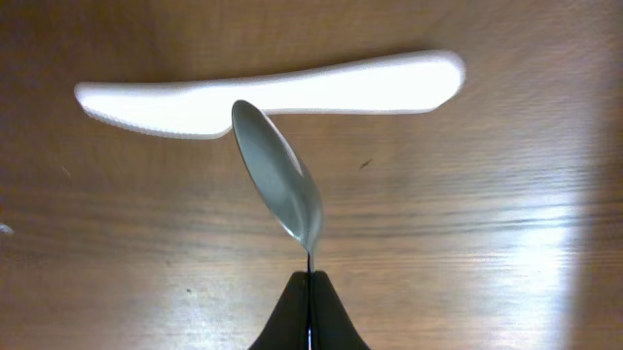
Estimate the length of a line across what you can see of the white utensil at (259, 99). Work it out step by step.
Physical span: about 17.5 cm
Edge pixels: (92, 115), (461, 82)
Span in pixels = sqrt((461 - 92)^2 + (115 - 82)^2) = 370 px
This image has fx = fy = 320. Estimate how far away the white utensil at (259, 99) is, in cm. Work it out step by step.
Distance = focal length * physical span / span in pixels = 320 * 17.5 / 370 = 15.1 cm
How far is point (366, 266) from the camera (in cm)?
17.5
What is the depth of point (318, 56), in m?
0.139
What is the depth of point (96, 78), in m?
0.147
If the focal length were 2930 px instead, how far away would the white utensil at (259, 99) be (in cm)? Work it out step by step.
Distance = focal length * physical span / span in pixels = 2930 * 17.5 / 370 = 138.6 cm
